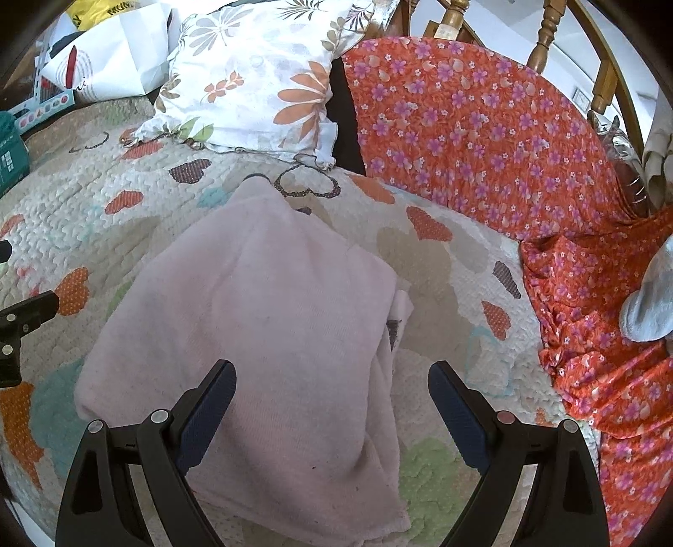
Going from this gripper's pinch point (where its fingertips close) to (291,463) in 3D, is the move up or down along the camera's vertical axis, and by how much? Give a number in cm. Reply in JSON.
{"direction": "down", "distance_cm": 5.2}

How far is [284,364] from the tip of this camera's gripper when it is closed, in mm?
33

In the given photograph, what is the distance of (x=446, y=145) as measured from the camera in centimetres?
41.3

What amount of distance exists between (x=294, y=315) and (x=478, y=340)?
232 millimetres

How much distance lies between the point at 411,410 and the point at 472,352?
11.7 cm

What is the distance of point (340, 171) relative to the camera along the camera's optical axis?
17.41 inches

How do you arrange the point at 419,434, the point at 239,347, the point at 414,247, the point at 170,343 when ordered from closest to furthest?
1. the point at 170,343
2. the point at 239,347
3. the point at 419,434
4. the point at 414,247

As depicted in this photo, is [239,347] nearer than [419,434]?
Yes

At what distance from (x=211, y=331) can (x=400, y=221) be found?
320mm

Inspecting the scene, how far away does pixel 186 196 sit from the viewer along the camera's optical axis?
29.4 centimetres

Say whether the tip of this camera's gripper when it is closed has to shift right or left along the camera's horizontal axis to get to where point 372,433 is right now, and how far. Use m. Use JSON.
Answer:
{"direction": "right", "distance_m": 0.024}

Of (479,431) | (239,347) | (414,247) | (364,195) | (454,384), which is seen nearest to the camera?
(479,431)

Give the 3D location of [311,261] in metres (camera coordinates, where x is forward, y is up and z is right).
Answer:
(0.209, 0.023, -0.017)

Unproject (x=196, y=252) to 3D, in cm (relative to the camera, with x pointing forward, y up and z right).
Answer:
(16.6, 2.6, -9.7)

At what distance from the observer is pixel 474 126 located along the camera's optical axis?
0.36 m

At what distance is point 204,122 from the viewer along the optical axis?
362 millimetres

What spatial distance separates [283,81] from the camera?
1.088 ft

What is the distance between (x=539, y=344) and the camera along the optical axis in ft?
1.01

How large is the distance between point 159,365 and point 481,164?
1.892 feet

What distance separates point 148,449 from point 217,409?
0.04 meters

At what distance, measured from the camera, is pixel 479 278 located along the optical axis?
1.135 feet

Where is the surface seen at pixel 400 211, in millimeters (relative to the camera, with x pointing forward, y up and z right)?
(395, 125, 109)

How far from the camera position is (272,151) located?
0.41 m

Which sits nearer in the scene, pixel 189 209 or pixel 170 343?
pixel 170 343

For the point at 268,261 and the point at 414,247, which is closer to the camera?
the point at 268,261

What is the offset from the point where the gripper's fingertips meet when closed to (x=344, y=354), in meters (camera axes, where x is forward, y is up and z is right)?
(0.031, -0.005, 0.007)

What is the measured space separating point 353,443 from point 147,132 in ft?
2.02
